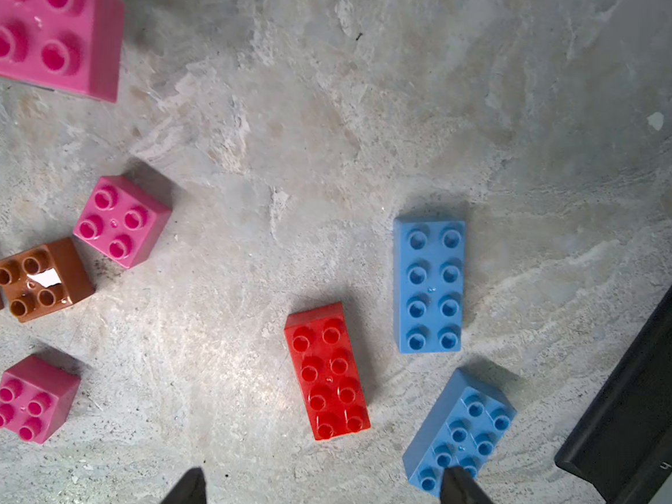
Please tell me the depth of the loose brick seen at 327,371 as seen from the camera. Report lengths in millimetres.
~202 mm
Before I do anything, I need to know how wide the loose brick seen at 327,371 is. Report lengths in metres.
~0.031 m
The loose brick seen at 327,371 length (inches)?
~2.7 in
